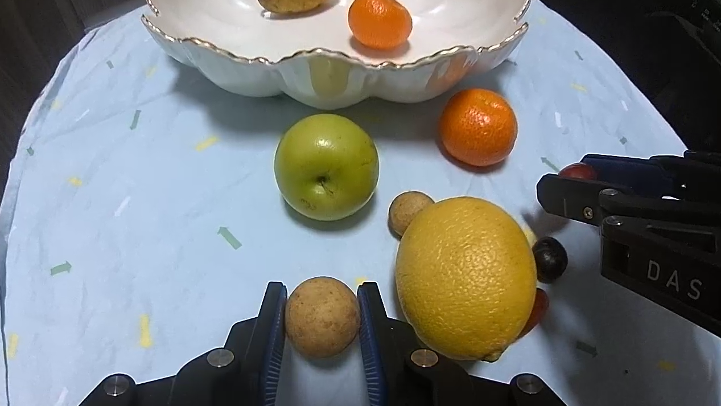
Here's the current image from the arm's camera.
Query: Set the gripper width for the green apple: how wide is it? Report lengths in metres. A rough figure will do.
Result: Around 0.04 metres
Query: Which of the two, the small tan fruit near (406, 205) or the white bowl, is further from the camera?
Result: The white bowl
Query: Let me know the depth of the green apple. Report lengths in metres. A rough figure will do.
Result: Around 0.14 metres
